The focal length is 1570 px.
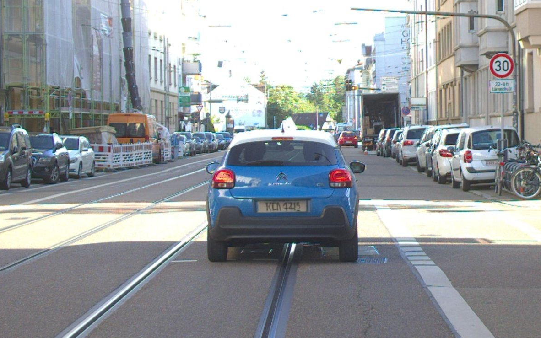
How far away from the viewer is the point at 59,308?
1349cm

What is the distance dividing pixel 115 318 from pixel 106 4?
62313 mm

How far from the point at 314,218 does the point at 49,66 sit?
46436 millimetres

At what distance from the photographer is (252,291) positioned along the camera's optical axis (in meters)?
14.7

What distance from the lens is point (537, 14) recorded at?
167 ft

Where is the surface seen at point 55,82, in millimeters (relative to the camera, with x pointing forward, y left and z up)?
(71707, 9780, 3915)

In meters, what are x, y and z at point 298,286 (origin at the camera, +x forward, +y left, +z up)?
(15.82, -0.29, -1.17)

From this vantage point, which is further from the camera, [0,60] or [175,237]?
[0,60]

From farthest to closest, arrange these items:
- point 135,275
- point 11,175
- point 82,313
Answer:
point 11,175 → point 135,275 → point 82,313

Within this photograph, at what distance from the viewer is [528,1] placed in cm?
5248

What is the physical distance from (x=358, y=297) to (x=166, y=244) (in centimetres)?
717

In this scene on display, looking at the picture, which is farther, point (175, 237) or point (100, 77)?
point (100, 77)

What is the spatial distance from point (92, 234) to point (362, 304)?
402 inches

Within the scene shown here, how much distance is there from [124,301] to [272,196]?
305 centimetres

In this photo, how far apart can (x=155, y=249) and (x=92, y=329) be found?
8.01m

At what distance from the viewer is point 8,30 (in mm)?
60956

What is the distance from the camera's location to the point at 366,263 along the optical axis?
16988 mm

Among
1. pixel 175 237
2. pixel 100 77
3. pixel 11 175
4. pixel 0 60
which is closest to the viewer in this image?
pixel 175 237

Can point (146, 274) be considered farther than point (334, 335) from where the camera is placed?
Yes

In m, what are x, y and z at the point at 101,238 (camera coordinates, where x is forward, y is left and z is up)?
(22.07, 2.36, -0.96)

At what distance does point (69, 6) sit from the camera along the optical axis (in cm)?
6378

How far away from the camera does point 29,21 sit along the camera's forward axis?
65007 millimetres

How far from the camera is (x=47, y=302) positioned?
1390cm
